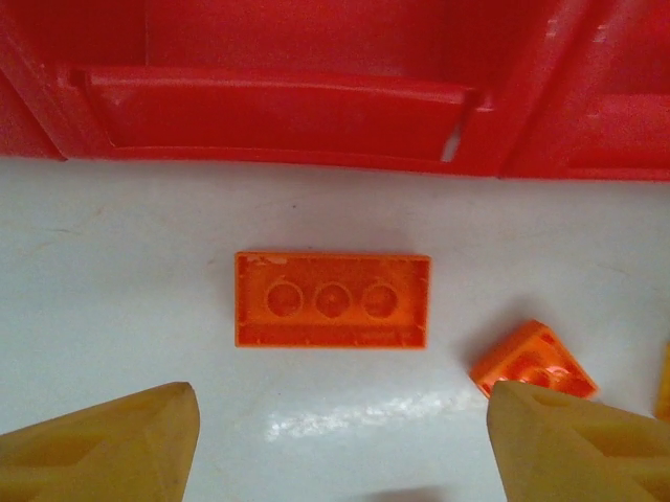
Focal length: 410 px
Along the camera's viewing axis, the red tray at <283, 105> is 10 cm out.
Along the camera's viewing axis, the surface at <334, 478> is 16 cm out.
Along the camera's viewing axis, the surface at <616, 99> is 10 cm out.
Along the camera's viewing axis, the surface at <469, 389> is 15 cm out.
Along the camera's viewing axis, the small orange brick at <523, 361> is 15 cm out.
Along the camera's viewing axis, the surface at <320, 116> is 10 cm out.
